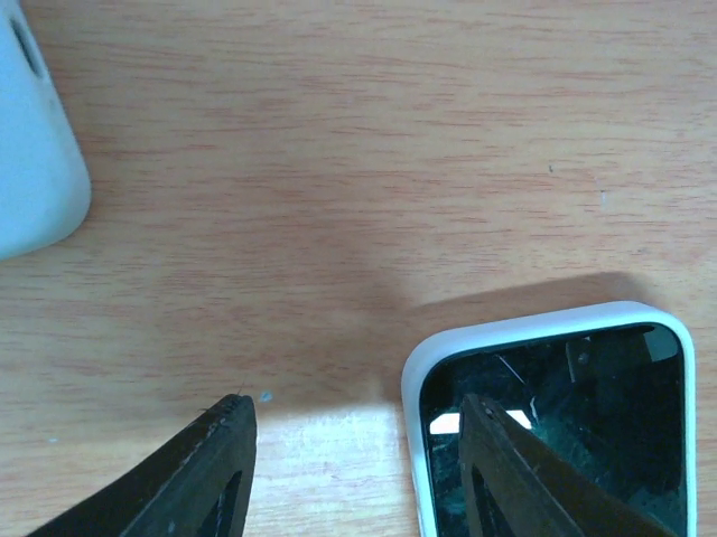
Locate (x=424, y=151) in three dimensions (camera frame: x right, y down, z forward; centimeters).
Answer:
(1.7, -2.8, 10.7)

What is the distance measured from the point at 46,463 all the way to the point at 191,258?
6.2 centimetres

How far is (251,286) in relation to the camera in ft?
0.349

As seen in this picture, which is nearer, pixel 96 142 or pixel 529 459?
pixel 529 459

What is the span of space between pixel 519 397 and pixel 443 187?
0.055 m

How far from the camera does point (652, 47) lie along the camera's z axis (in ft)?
0.361

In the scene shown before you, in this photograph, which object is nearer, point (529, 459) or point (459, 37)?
point (529, 459)

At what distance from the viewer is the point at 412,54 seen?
0.337 feet

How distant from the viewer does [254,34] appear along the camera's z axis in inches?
3.85

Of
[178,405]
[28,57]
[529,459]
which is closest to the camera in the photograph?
[529,459]

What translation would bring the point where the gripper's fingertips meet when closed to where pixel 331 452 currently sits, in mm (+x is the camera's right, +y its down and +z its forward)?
(-7, 16, 21)

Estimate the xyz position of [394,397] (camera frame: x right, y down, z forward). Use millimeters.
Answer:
(11, 35, 116)

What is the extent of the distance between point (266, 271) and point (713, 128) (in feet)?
0.403

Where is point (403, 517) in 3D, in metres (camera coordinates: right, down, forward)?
(0.014, 0.071, 0.122)

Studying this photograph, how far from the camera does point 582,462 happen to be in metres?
0.113

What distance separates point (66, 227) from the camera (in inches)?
3.67

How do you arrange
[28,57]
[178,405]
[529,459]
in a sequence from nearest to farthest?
[529,459] < [28,57] < [178,405]

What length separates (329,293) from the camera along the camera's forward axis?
0.109 metres

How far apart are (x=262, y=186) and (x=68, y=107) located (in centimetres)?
4.5

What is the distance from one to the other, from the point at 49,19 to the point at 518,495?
0.424 feet

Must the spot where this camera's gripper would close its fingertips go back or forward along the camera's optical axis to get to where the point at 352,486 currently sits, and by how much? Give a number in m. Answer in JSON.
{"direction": "forward", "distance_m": 0.023}

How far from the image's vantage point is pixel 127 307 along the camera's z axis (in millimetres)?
103

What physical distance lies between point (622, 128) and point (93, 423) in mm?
153

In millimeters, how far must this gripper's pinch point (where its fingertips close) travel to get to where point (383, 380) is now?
21

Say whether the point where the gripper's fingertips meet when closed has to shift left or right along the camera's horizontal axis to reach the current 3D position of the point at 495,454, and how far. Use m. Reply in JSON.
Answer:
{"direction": "right", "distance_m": 0.025}

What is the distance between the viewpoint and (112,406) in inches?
4.20
